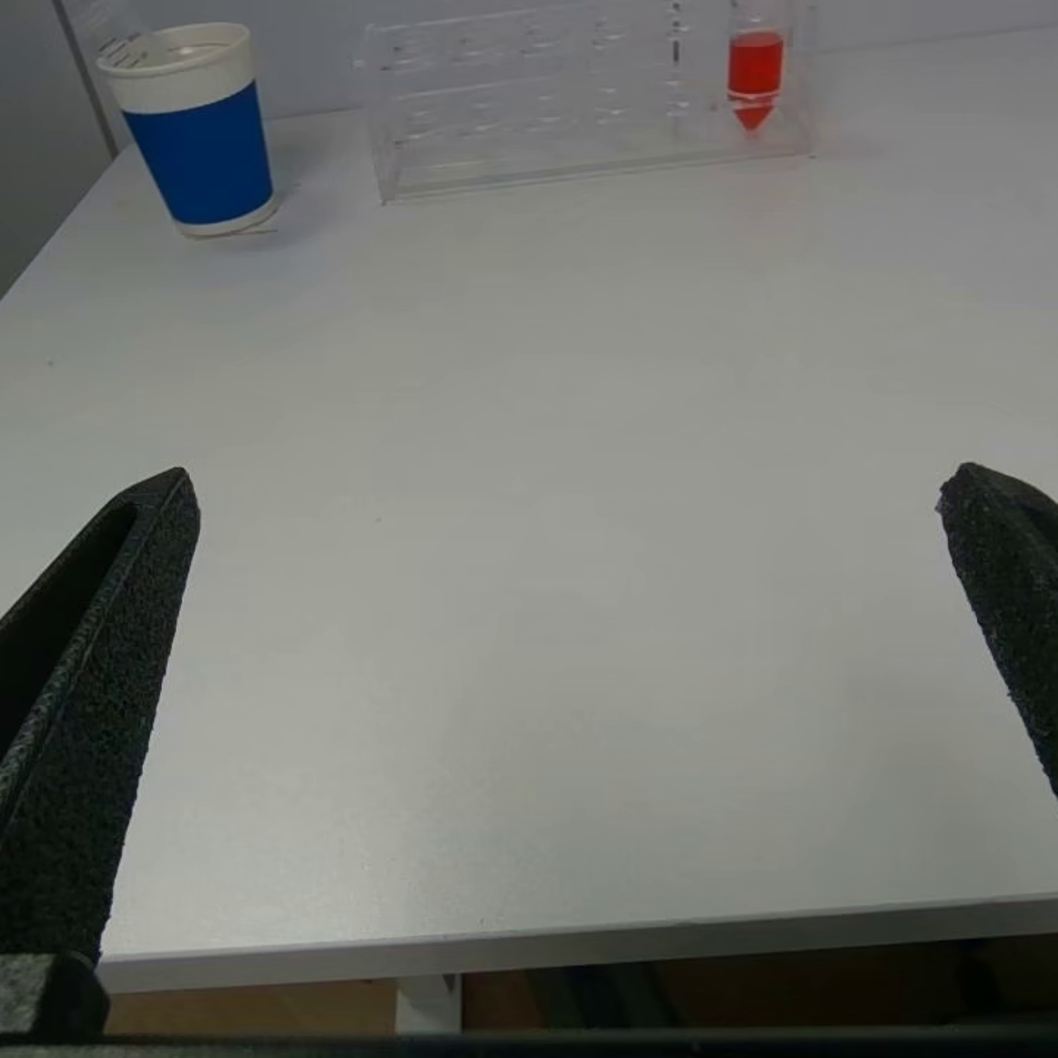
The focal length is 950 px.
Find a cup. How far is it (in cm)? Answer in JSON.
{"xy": [182, 75], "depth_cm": 47.4}
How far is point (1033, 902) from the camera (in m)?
0.206
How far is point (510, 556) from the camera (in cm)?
30.8
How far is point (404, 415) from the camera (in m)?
0.375
